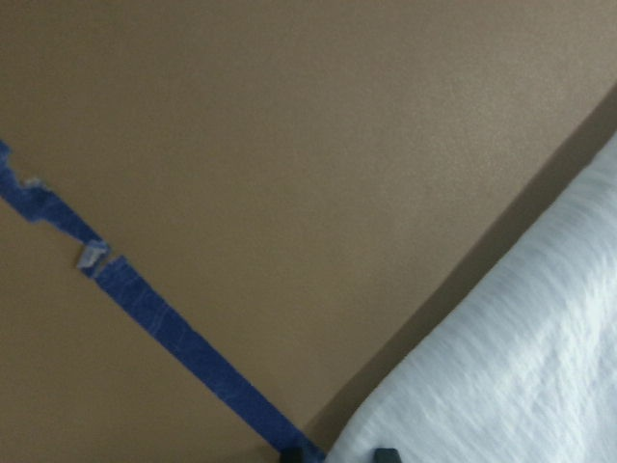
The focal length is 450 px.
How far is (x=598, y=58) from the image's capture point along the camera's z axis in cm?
16.8

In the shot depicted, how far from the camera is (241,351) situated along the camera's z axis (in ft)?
0.469

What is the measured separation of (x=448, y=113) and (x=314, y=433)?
0.120m

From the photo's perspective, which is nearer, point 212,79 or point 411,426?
point 212,79

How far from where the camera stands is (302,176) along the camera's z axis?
0.139 meters

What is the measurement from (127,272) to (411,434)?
0.105 meters

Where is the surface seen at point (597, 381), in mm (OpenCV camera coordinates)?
(114, 58, 176)

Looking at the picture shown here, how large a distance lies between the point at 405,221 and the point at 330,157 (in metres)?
0.035

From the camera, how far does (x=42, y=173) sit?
0.386 ft

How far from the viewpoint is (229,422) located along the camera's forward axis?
0.145 meters

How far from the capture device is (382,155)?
14.7cm

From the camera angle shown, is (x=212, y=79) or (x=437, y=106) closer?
(x=212, y=79)

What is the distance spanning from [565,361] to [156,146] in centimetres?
15.9

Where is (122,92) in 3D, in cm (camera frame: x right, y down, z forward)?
(-5.0, -3.8, 12.0)

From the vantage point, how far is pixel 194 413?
0.141 meters

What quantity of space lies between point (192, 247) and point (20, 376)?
0.059 m

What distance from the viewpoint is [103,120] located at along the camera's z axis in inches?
4.72

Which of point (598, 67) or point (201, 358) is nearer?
point (201, 358)

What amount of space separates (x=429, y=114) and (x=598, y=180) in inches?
2.91

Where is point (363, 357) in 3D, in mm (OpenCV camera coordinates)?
(19, 43, 158)

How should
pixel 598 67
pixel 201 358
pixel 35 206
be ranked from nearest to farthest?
pixel 35 206, pixel 201 358, pixel 598 67

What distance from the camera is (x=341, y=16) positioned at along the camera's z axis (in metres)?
0.135

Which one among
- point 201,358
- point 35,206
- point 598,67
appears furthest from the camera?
point 598,67
